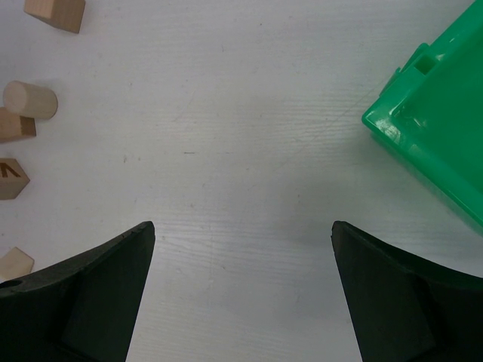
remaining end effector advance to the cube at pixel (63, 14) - 193 mm.
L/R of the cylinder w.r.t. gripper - Left.
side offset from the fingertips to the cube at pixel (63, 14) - Left 158 mm.
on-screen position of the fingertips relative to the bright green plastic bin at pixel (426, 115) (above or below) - Below.
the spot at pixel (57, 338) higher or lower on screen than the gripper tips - Lower.
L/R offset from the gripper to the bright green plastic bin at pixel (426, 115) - Right 122 mm.
